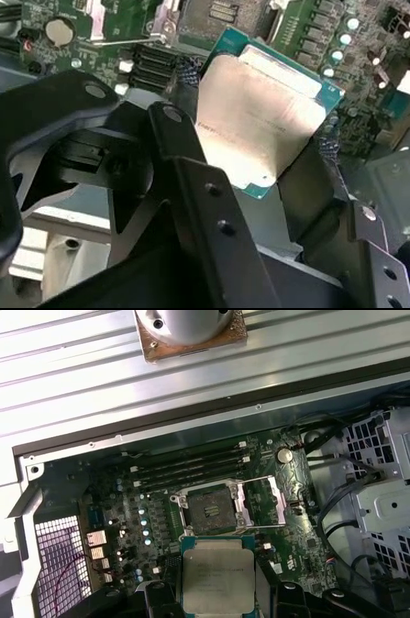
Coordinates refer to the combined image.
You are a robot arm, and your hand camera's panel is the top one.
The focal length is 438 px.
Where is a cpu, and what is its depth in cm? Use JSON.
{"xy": [266, 104], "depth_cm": 14.3}
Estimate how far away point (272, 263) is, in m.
0.085
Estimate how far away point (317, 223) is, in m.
0.129
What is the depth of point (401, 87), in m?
0.319
